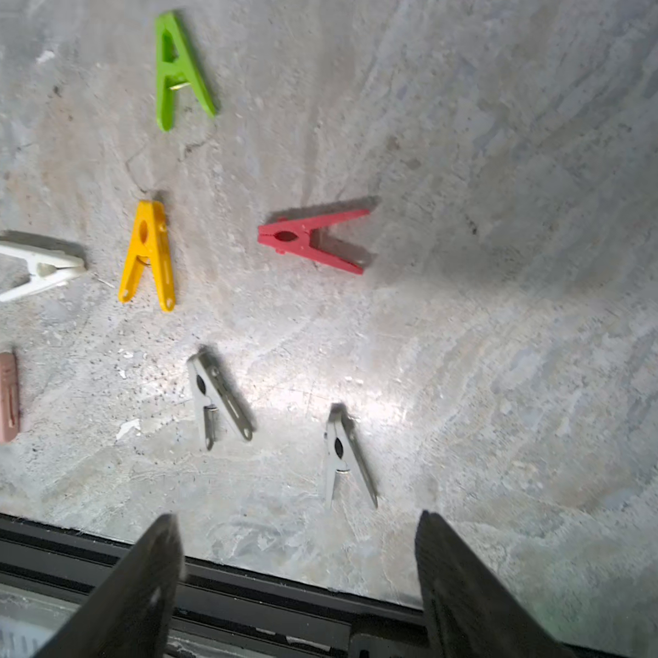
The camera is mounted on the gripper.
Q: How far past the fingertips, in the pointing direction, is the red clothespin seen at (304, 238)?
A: 12.2 cm
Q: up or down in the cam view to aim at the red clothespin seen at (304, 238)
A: up
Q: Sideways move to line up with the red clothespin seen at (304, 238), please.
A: right by 0.5 cm
